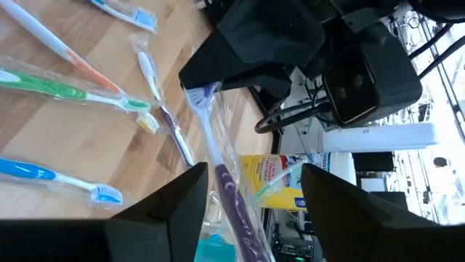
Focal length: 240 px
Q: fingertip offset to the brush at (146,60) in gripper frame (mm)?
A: Left 116 millimeters, then up 36 millimeters, then forward 202 millimeters
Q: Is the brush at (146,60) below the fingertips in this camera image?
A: No
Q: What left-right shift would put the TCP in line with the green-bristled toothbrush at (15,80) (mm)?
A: Left 172 millimeters
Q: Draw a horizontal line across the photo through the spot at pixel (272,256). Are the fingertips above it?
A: Yes
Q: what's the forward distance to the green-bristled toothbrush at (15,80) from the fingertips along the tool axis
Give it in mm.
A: 80 millimeters
